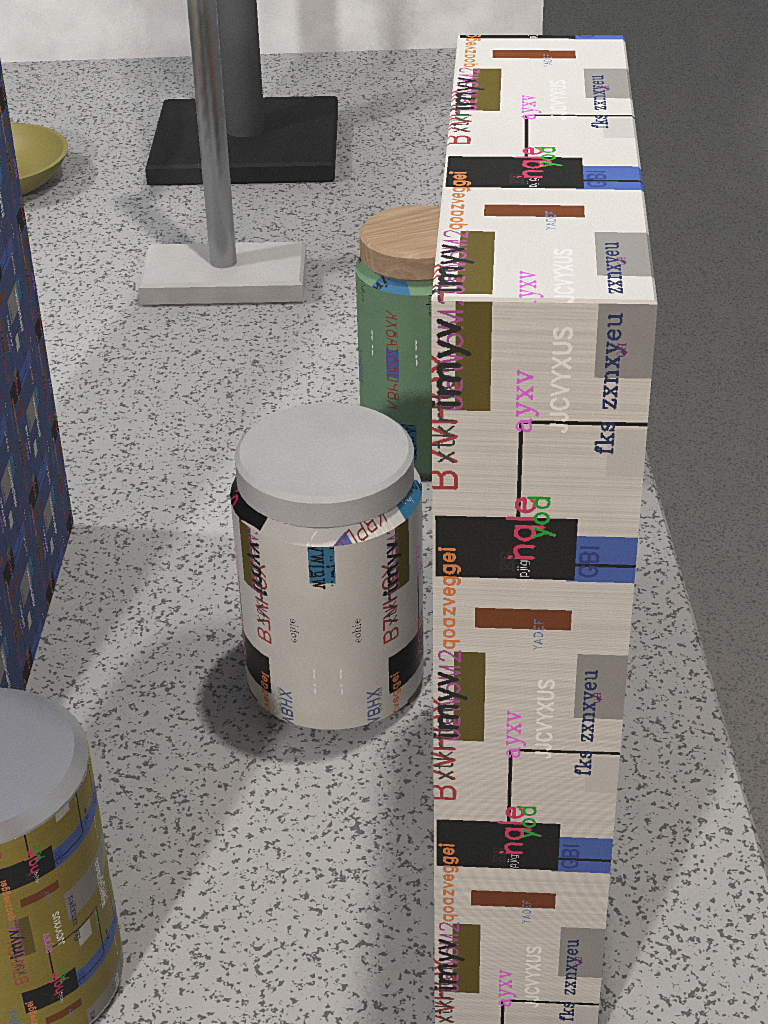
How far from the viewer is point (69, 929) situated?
21.86 inches

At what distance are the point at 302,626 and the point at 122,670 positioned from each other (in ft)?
0.370

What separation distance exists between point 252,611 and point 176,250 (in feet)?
1.357

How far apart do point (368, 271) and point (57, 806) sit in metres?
0.359

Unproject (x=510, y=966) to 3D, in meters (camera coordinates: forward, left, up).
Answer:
(0.556, -0.042, -0.150)

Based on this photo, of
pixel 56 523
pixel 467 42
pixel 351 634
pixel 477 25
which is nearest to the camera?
pixel 467 42

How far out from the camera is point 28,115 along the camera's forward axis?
1.255 metres

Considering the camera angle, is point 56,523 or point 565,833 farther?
point 56,523

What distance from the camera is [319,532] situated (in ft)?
2.120

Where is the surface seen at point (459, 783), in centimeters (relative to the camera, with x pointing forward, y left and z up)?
(50.9, -2.3, -8.2)

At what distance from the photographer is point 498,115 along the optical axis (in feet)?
1.655

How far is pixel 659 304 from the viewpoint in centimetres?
259.1

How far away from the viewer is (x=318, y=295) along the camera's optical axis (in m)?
1.019

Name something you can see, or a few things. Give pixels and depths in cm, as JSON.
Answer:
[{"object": "jar", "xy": [329, 564], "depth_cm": 65.0}]

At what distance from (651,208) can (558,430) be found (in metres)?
2.513

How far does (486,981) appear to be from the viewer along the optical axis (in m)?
0.562

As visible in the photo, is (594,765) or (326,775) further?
(326,775)

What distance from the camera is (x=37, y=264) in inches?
41.70
